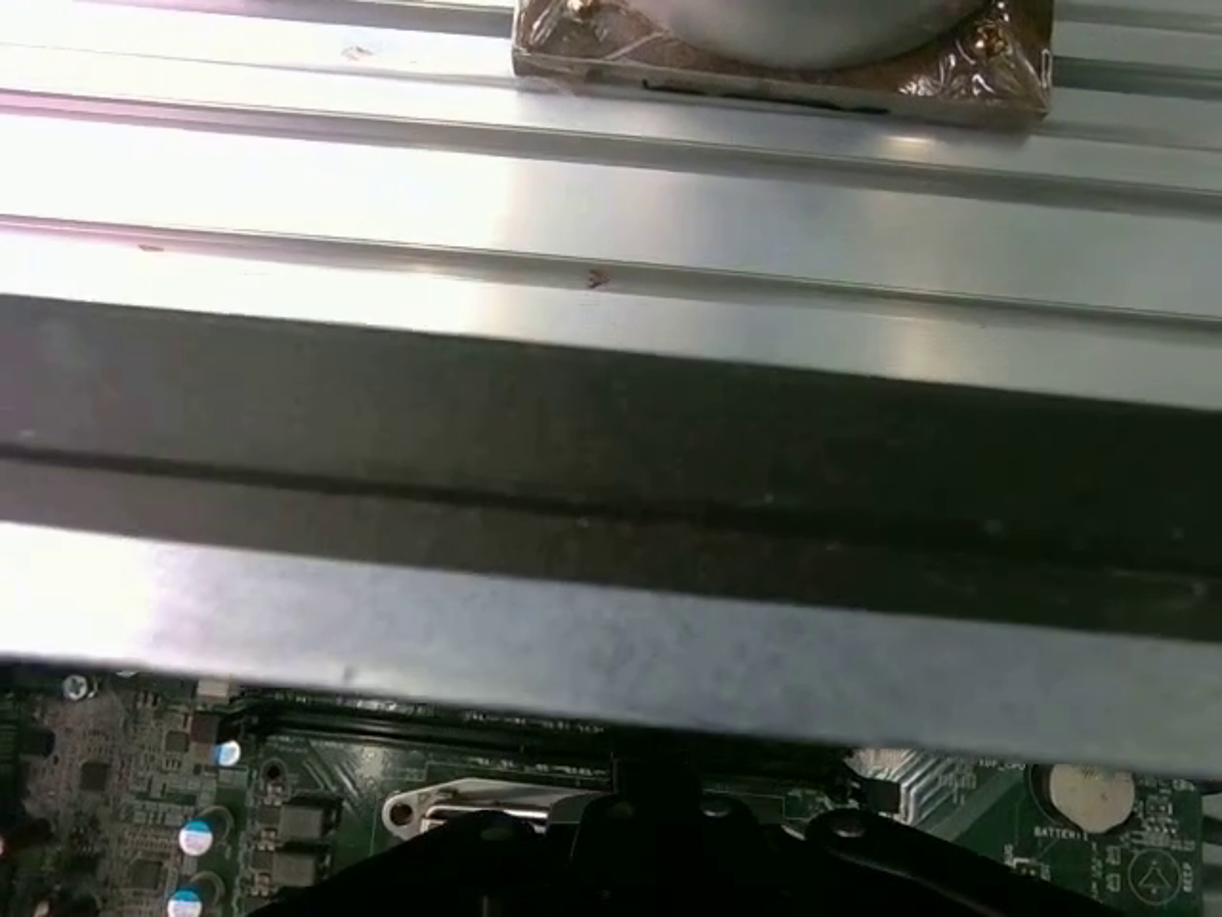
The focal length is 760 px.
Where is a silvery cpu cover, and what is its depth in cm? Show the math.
Pixel: (969, 62)
Opposite edges: (516, 63), (1051, 63)
Apparent span = 1051 − 516 = 535 px
Actual span ≈ 15.7 cm
Depth = focal length × actual span / apparent span = 760 × 15.7 / 535 = 22.3 cm
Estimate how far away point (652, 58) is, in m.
0.220
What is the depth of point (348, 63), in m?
0.230
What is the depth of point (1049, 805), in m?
0.175
